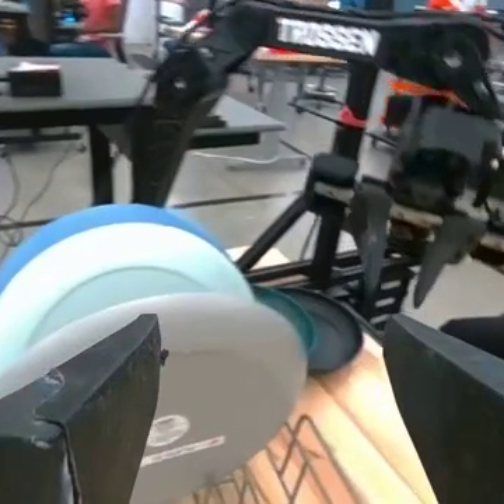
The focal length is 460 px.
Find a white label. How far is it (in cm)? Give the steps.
Position in the image: (349, 39)
Edge pixels: (279, 28), (377, 44)
Size in the image = sqrt((377 - 279)^2 + (44 - 28)^2) = 99 px
Physical size: about 8.9 cm
Depth = focal length * physical size / size in the image = 460 * 8.9 / 99 = 41.4 cm
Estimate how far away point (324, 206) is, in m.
0.720
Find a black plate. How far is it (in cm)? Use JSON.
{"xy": [339, 333], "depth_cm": 70.9}
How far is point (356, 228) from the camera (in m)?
0.396
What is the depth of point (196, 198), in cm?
295.8
